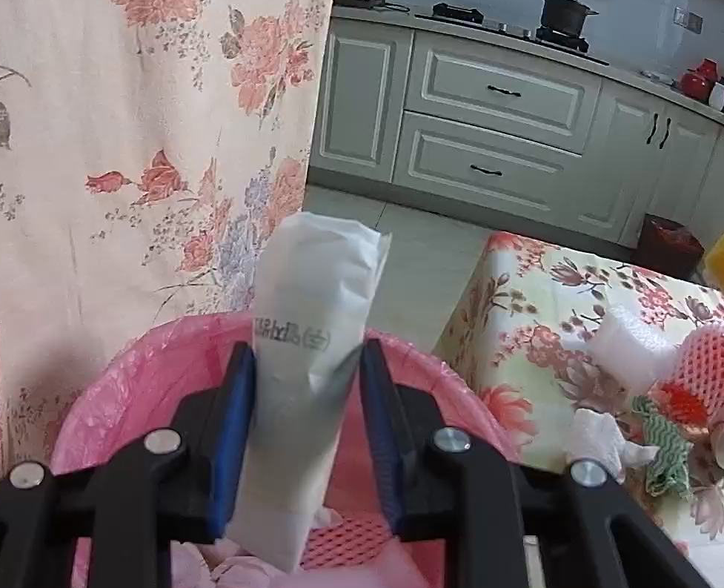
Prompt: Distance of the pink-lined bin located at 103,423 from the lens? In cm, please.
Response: 21.4 cm

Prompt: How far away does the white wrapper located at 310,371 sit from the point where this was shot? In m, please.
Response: 0.113 m

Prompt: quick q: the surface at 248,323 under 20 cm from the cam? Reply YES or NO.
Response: NO

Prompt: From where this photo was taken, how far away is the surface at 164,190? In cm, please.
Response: 33.5 cm

